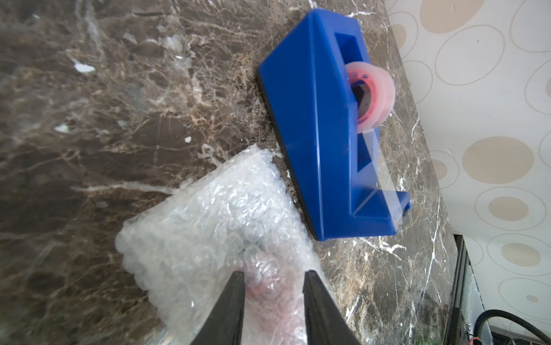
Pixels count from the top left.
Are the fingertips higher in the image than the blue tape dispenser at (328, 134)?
No.

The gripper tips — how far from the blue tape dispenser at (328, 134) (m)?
0.093 m away.

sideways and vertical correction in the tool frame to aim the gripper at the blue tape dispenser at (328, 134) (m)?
Move the gripper 0.038 m right and 0.049 m up.

